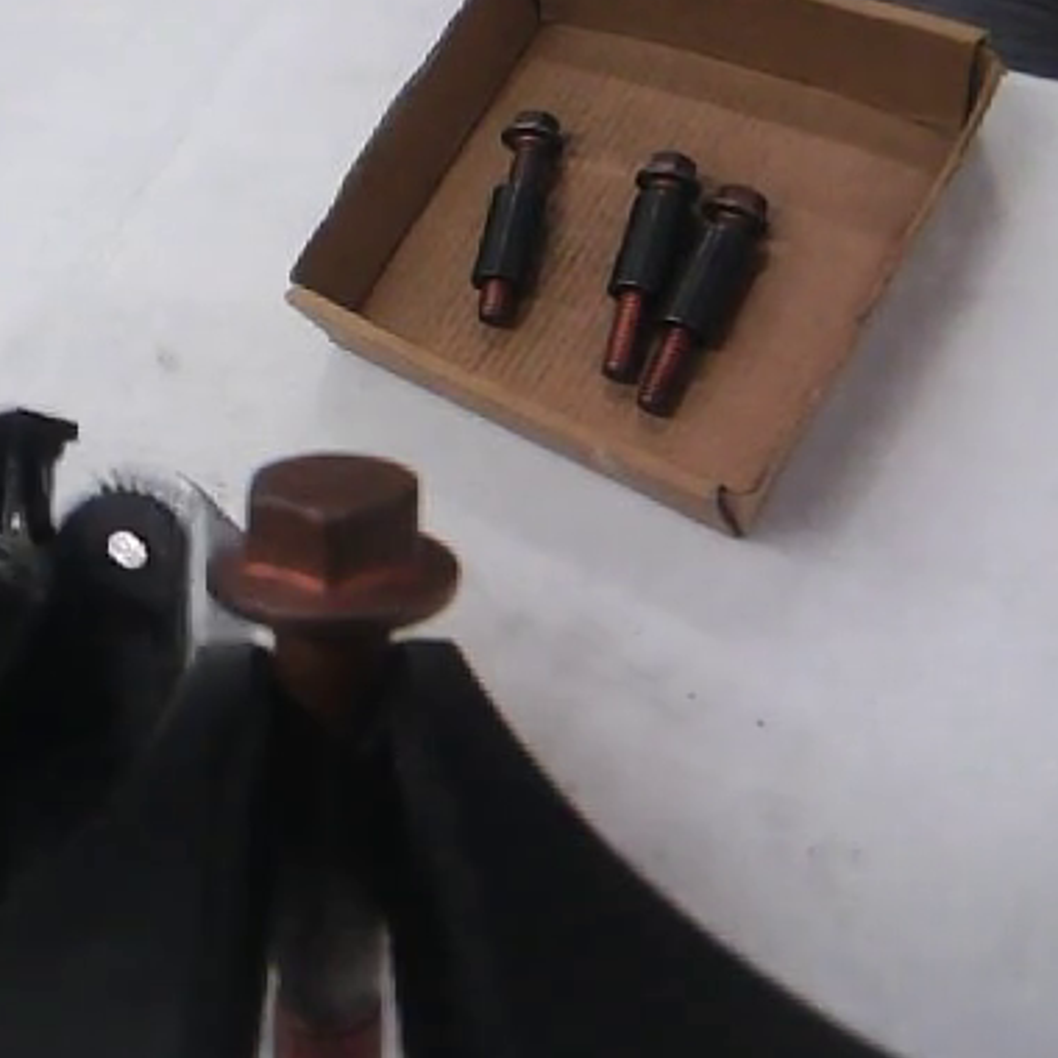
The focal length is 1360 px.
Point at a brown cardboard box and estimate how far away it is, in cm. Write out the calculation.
Position in the image: (833, 101)
Opposite edges: (428, 55), (870, 309)
Size in pixels = √((870 - 428)² + (309 - 55)²) = 510 px
Physical size ≈ 16.0 cm
Depth = focal length · physical size / size in pixels = 1360 · 16.0 / 510 = 42.7 cm
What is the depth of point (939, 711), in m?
0.350
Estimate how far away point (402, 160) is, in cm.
45.2
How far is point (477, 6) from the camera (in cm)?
45.5
